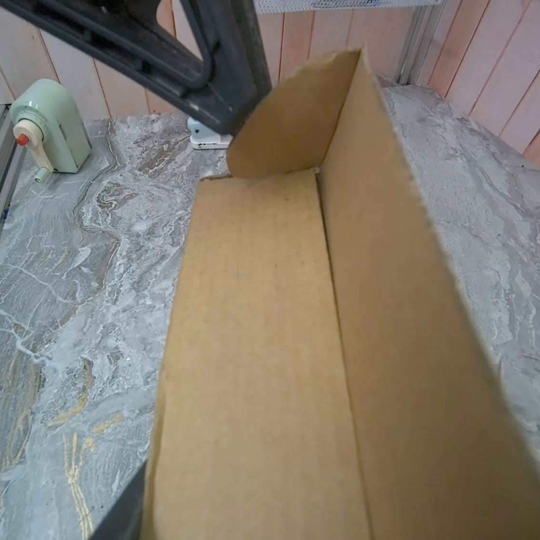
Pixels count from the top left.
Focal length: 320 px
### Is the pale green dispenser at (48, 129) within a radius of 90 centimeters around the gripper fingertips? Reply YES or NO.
YES

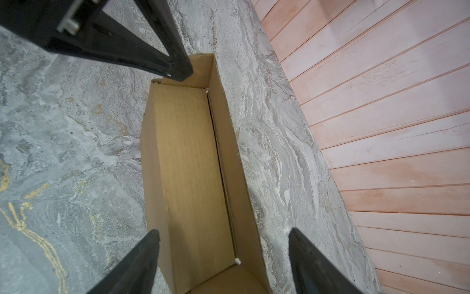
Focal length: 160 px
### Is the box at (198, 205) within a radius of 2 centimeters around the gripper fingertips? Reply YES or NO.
NO

